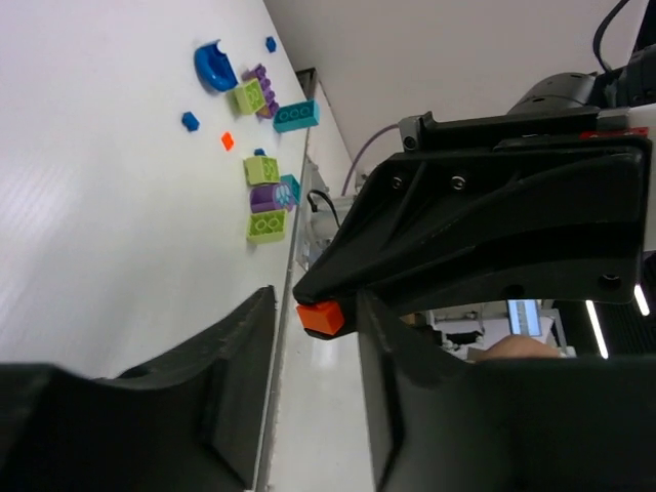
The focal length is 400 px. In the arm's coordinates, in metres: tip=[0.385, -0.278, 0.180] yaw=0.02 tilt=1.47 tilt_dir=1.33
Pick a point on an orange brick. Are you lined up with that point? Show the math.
Orange brick: at (324, 318)
Spot straight below the gripper: (313, 296)
Offset right in the image ≈ 0.003 m
Offset up in the image ≈ -0.008 m
Image right, in the arm's axes = (cos(yaw), sin(yaw)) = (cos(0.02), sin(0.02)) = (1.000, 0.020)
Image up, in the arm's axes = (-sin(yaw), cos(yaw)) = (-0.020, 1.000)
Move = offset right × image right + offset up × image up = 0.003 × (1.000, 0.020) + (-0.008) × (-0.020, 1.000) = (0.003, -0.008) m
New position = tip + move = (0.385, -0.278) + (0.003, -0.008) = (0.388, -0.286) m
Distance to move = √(0.003² + (-0.008)²) = 0.009 m
Lined up (within 0.02 m)? 0.009 < 0.02, so yes
